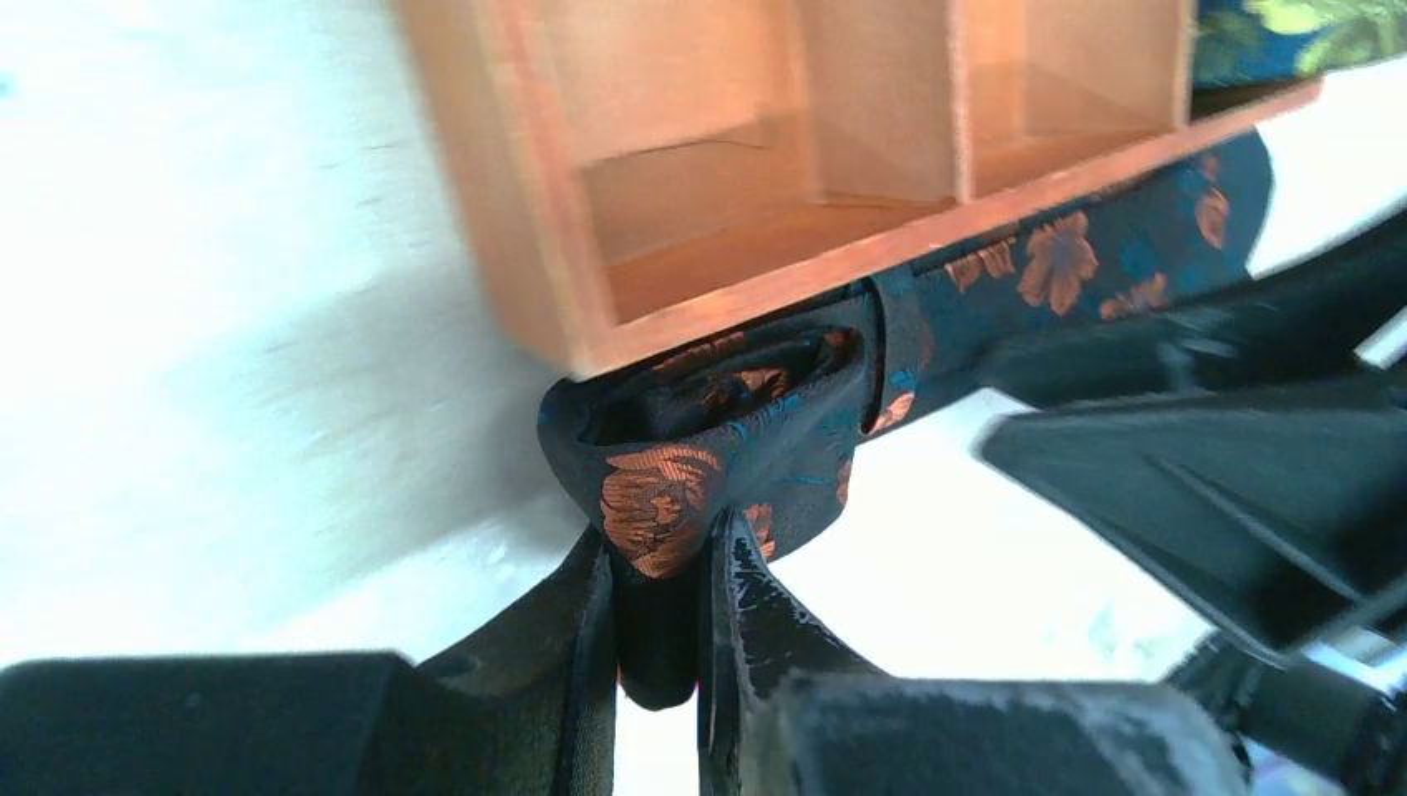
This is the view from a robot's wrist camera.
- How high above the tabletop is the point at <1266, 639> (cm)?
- 10.2 centimeters
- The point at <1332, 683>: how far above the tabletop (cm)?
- 6.1 centimeters
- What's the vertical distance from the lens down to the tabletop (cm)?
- 14.7 centimeters
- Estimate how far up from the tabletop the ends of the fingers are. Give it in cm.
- 3.1 centimeters
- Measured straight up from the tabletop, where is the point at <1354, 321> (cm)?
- 8.9 centimeters
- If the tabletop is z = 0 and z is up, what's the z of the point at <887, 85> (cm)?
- 3.0 centimeters
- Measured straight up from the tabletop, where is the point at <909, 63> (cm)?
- 3.6 centimeters
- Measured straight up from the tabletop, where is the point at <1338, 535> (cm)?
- 10.6 centimeters
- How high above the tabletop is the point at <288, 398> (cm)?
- 0.0 centimeters
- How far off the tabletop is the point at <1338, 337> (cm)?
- 8.7 centimeters
